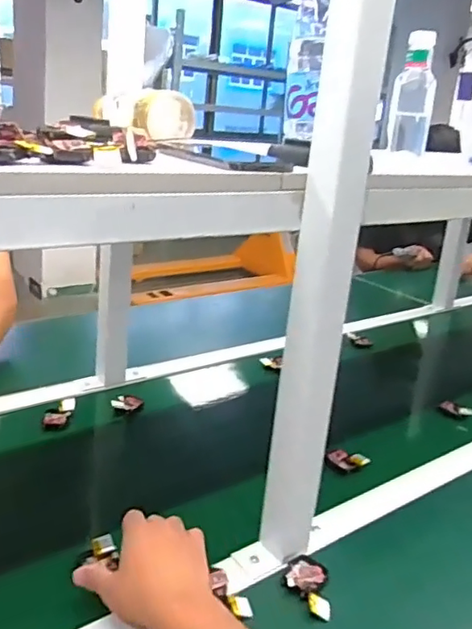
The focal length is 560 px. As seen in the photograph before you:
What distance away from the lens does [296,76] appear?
61.0 centimetres

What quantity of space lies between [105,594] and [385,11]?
557 mm

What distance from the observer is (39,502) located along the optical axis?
1291mm

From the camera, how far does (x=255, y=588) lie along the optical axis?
58.7cm

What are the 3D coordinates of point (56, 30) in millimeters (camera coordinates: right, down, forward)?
(-797, -1268, 2347)

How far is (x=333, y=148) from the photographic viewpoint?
1.624 feet

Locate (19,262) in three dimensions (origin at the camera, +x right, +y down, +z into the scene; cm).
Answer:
(-107.9, -26.0, 273.6)

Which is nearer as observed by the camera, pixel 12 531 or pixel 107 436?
pixel 107 436

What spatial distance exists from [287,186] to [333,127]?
6.7 cm

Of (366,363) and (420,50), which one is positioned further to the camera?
(366,363)

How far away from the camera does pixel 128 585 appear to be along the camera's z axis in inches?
19.68

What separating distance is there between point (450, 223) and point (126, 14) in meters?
0.904

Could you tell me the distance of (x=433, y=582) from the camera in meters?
0.682

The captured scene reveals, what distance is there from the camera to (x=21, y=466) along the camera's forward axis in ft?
4.193

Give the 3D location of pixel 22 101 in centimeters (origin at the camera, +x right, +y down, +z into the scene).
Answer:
(-100.3, -100.3, 250.8)

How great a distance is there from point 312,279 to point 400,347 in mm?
1269

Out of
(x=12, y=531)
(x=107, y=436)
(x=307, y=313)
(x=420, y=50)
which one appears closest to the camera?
(x=307, y=313)

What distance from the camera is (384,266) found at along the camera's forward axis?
1.760m

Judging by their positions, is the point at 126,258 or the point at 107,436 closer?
the point at 126,258

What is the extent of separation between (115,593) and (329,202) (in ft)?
1.275

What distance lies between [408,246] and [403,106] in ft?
2.769

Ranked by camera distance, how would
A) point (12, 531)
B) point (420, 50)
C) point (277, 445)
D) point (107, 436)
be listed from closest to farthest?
point (277, 445)
point (420, 50)
point (107, 436)
point (12, 531)

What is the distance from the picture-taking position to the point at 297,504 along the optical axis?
622 millimetres
